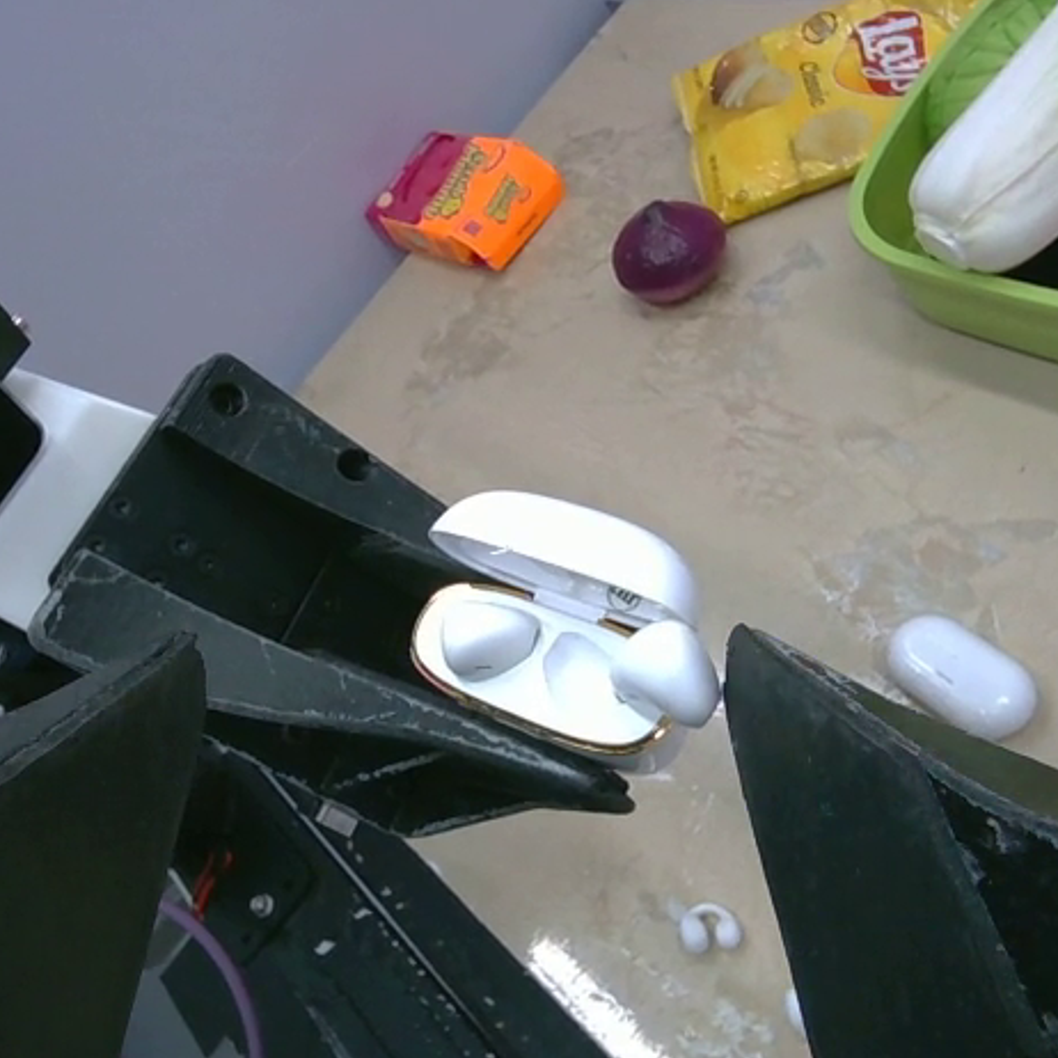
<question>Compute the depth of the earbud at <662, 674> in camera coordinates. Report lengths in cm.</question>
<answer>14.6 cm</answer>
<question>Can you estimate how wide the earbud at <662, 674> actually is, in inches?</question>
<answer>0.7 in</answer>
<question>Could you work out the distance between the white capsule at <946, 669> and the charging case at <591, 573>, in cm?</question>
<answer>32.9 cm</answer>
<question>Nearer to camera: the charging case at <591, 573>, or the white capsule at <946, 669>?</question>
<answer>the charging case</answer>
